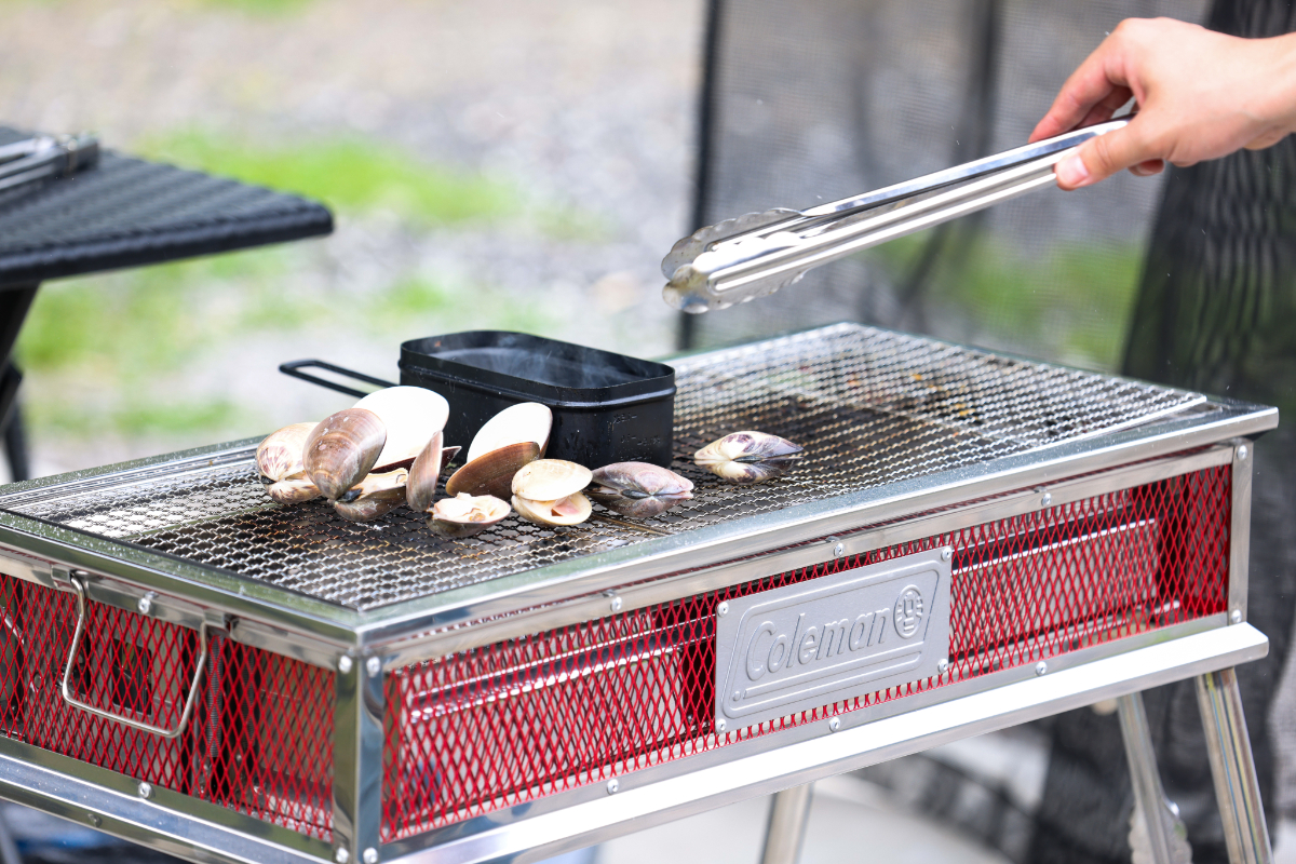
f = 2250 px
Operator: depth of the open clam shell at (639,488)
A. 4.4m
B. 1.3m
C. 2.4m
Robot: B
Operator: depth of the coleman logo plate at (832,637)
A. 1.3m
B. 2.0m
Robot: A
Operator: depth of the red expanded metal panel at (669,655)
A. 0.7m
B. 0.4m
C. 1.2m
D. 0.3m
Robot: C
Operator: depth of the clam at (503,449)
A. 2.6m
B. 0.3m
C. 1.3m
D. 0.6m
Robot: C
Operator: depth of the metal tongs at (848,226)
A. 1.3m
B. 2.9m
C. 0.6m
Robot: A
